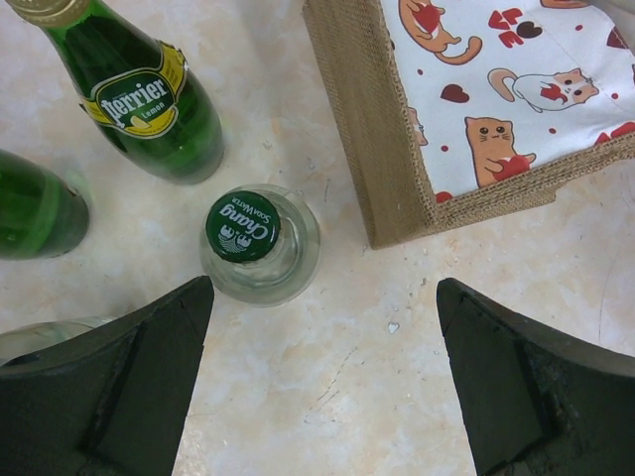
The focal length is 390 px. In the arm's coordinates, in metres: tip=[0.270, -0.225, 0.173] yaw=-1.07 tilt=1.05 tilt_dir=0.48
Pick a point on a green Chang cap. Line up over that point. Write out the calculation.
Green Chang cap: at (243, 220)
Where the gripper would land: (319, 299)
Offset right in the image ≈ -0.029 m
Offset up in the image ≈ 0.024 m
Image right, in the arm's axes = (cos(yaw), sin(yaw)) = (cos(-1.07), sin(-1.07)) = (0.480, -0.877)
Image up, in the arm's axes = (-sin(yaw), cos(yaw)) = (0.877, 0.480)
Move = offset right × image right + offset up × image up = -0.029 × (0.480, -0.877) + 0.024 × (0.877, 0.480) = (0.007, 0.037) m
New position = tip + move = (0.270, -0.225) + (0.007, 0.037) = (0.277, -0.188) m
Length of the move = √(0.007² + 0.037²) = 0.038 m
Lined up before moving (within 0.02 m)? 0.038 ≥ 0.02, so no
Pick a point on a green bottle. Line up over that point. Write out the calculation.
Green bottle: at (43, 215)
Where the gripper would land: (319, 299)
Offset right in the image ≈ -0.177 m
Offset up in the image ≈ 0.051 m
Image right, in the arm's axes = (cos(yaw), sin(yaw)) = (cos(-1.07), sin(-1.07)) = (0.480, -0.877)
Image up, in the arm's axes = (-sin(yaw), cos(yaw)) = (0.877, 0.480)
Move = offset right × image right + offset up × image up = -0.177 × (0.480, -0.877) + 0.051 × (0.877, 0.480) = (-0.040, 0.180) m
New position = tip + move = (0.270, -0.225) + (-0.040, 0.180) = (0.230, -0.045) m
Length of the move = √((-0.040)² + 0.180²) = 0.184 m
Lined up before moving (within 0.02 m)? 0.184 ≥ 0.02, so no
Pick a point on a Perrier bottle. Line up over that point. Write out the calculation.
Perrier bottle: at (149, 104)
Where the gripper would land: (319, 299)
Offset right in the image ≈ -0.088 m
Offset up in the image ≈ 0.094 m
Image right, in the arm's axes = (cos(yaw), sin(yaw)) = (cos(-1.07), sin(-1.07)) = (0.480, -0.877)
Image up, in the arm's axes = (-sin(yaw), cos(yaw)) = (0.877, 0.480)
Move = offset right × image right + offset up × image up = -0.088 × (0.480, -0.877) + 0.094 × (0.877, 0.480) = (0.040, 0.122) m
New position = tip + move = (0.270, -0.225) + (0.040, 0.122) = (0.310, -0.103) m
Length of the move = √(0.040² + 0.122²) = 0.128 m
Lined up before moving (within 0.02 m)? 0.128 ≥ 0.02, so no
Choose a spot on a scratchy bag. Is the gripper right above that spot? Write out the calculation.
Scratchy bag: at (472, 106)
Where the gripper would land: (319, 299)
Offset right in the image ≈ 0.077 m
Offset up in the image ≈ 0.095 m
Image right, in the arm's axes = (cos(yaw), sin(yaw)) = (cos(-1.07), sin(-1.07)) = (0.480, -0.877)
Image up, in the arm's axes = (-sin(yaw), cos(yaw)) = (0.877, 0.480)
Move = offset right × image right + offset up × image up = 0.077 × (0.480, -0.877) + 0.095 × (0.877, 0.480) = (0.120, -0.022) m
New position = tip + move = (0.270, -0.225) + (0.120, -0.022) = (0.390, -0.247) m
Length of the move = √(0.120² + (-0.022)²) = 0.122 m
Lined up (within 0.02 m)? 0.122 ≥ 0.02, so no
